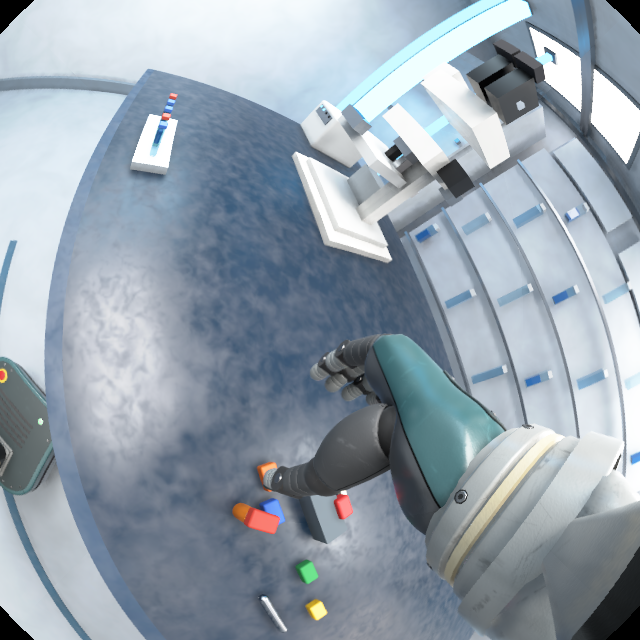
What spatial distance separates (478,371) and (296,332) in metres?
2.10

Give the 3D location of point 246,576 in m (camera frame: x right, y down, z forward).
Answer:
(-0.132, 0.462, 0.287)

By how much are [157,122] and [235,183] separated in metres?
0.34

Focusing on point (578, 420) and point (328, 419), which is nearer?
point (328, 419)

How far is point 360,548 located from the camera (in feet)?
1.49

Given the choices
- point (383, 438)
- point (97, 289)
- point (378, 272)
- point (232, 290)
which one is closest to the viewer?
point (383, 438)

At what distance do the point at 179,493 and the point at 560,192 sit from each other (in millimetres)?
2861

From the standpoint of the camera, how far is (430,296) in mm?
2363

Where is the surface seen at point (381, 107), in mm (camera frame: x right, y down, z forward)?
(496, -1713, 1549)

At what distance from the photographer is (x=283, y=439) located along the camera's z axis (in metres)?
0.47

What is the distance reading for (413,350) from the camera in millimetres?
117

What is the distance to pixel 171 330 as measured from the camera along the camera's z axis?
0.41 m

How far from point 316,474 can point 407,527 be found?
0.78 m

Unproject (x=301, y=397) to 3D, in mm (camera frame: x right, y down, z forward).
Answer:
(-40, 168, 543)

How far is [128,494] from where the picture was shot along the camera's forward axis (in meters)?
0.25

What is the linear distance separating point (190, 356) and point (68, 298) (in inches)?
10.04

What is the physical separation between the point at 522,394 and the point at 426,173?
202.4 centimetres

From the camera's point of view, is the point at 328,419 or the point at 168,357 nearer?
the point at 168,357

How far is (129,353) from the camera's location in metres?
0.34

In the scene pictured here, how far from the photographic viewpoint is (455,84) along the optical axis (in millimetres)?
495

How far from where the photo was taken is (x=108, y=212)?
0.38 m

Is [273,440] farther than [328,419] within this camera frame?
No

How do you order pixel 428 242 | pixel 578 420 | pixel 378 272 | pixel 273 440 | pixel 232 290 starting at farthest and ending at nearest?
pixel 428 242 > pixel 578 420 > pixel 378 272 > pixel 232 290 > pixel 273 440
